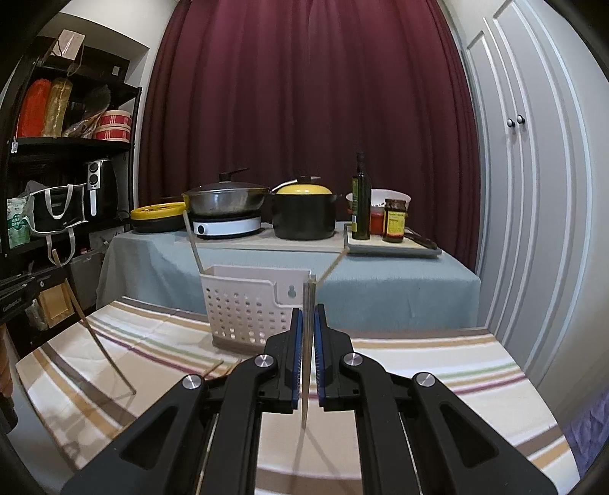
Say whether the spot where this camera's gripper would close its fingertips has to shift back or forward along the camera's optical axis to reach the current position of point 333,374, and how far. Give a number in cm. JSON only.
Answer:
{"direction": "back", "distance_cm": 6.0}

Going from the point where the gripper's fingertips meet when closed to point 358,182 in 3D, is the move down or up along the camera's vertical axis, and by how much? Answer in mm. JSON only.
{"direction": "up", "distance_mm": 259}

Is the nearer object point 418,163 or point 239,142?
point 418,163

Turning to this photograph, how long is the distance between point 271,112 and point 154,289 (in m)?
0.953

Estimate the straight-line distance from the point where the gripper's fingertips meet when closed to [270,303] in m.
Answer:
0.238

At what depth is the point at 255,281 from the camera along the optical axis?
0.350 metres

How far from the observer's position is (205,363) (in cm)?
35.4

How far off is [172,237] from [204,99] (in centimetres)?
80.3

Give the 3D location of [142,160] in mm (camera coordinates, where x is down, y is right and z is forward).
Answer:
(-558, -955, 1014)

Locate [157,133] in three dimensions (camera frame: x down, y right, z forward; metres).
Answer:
(-0.715, -0.871, 1.003)

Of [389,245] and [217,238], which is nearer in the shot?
[389,245]

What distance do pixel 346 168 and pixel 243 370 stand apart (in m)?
1.059

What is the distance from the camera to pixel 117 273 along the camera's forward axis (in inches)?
27.28

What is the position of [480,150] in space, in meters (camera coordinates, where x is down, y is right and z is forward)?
(-0.501, 0.818, 0.787)

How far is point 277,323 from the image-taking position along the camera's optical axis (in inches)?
14.49

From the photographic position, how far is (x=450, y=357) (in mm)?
348

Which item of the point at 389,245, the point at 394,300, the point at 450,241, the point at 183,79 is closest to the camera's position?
the point at 394,300

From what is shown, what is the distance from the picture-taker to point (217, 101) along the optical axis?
0.979 meters

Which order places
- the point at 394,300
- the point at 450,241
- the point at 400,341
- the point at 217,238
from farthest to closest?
the point at 450,241 → the point at 217,238 → the point at 394,300 → the point at 400,341

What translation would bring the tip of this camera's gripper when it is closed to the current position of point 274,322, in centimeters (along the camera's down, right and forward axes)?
(7.0, -5.5, 24.0)

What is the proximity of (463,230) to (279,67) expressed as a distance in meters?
1.189

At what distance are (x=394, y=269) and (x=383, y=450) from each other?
573mm

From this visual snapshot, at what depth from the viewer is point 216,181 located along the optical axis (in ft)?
3.655

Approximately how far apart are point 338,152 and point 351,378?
3.496 ft

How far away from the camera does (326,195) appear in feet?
2.351

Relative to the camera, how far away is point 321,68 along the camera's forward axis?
2.819 feet

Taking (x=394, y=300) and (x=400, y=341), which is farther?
(x=394, y=300)
